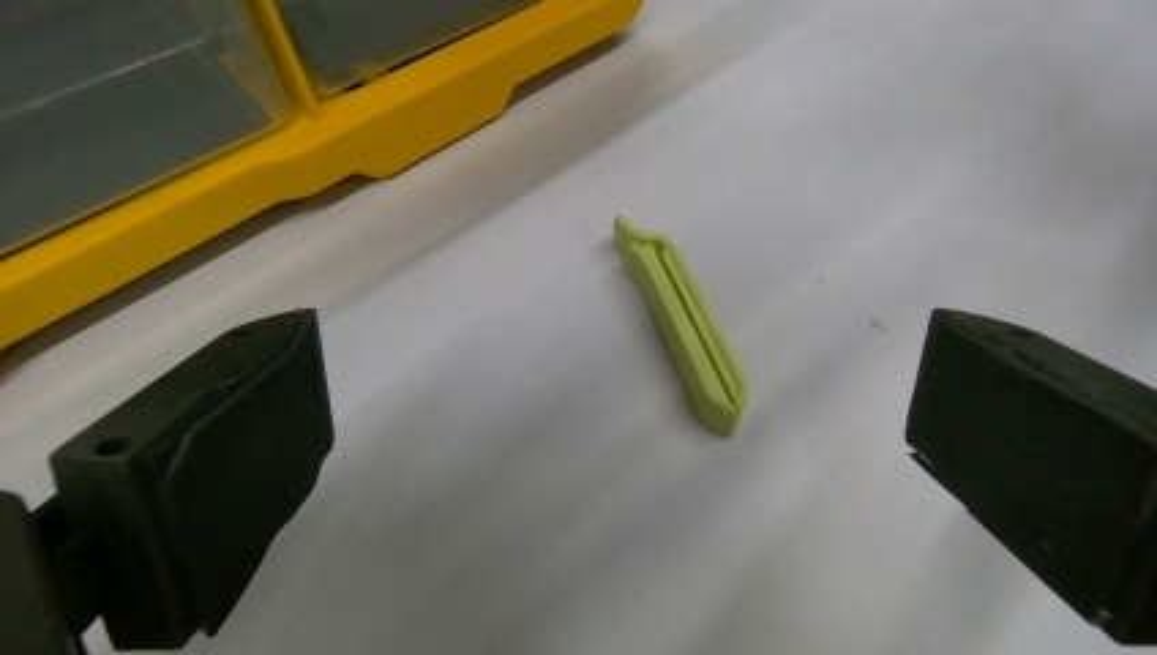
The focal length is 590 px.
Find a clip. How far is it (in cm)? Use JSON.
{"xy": [683, 326], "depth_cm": 14.2}
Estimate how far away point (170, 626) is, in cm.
6.0
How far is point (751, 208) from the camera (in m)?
0.182
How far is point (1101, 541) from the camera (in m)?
0.064
